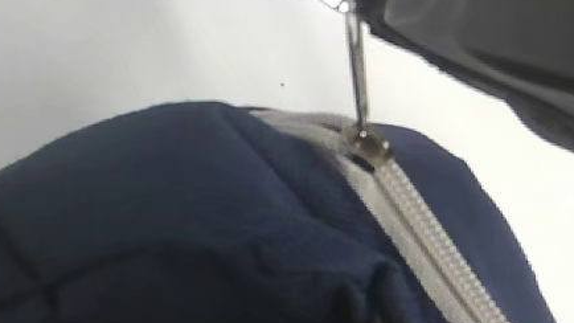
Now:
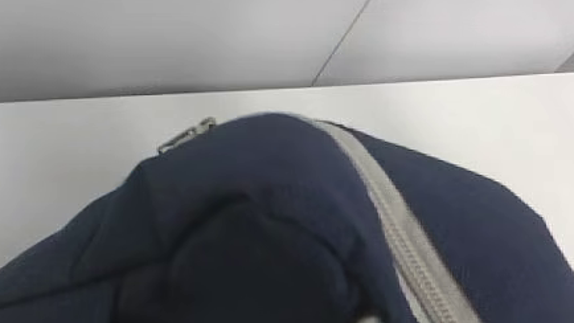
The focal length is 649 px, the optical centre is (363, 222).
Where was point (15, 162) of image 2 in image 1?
out of view
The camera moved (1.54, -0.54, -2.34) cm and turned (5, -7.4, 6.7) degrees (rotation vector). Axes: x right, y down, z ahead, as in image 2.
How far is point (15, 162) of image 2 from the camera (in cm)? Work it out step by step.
Match in image 1: out of view, so can't triangulate
Estimated depth ~ 31.6 cm
